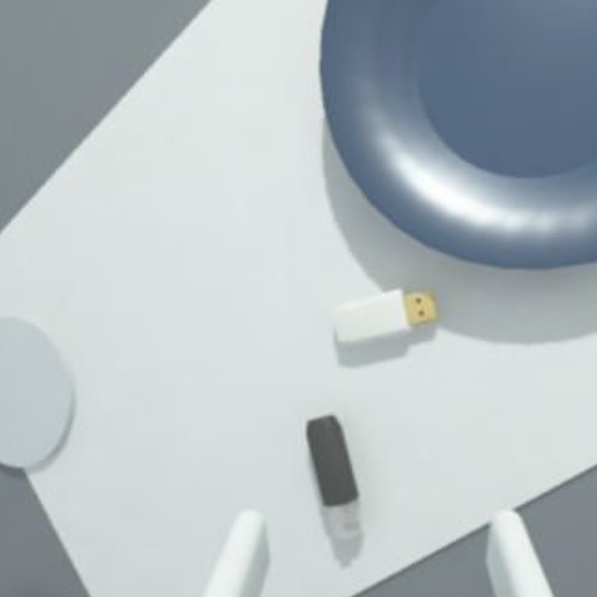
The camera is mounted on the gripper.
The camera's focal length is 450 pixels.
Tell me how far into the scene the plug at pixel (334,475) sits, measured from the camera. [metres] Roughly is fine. I'd say 0.18 m.
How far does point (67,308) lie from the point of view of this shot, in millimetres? The camera is 275 mm from point (67,308).
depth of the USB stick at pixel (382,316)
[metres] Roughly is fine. 0.18 m from the camera.
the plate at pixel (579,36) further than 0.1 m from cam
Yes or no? Yes
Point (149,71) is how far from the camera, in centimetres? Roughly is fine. The camera is 26 cm from point (149,71).
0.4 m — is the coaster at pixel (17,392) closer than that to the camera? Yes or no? Yes
